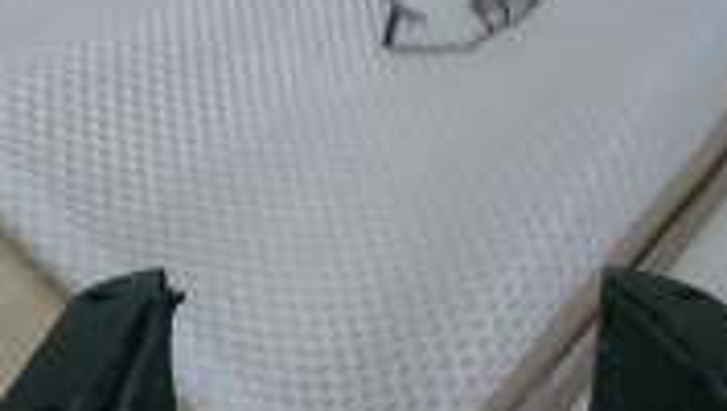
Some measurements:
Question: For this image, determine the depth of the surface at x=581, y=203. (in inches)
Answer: Depth: 8.8 inches.

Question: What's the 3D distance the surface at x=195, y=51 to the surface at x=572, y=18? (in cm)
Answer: Looks like 11.2 centimetres.

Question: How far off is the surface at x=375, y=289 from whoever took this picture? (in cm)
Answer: I'd say 19.6 centimetres.

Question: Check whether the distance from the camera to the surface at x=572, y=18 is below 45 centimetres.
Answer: Yes.

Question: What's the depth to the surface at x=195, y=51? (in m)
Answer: About 0.234 metres.

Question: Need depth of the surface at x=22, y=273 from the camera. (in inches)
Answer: Depth: 7.3 inches.

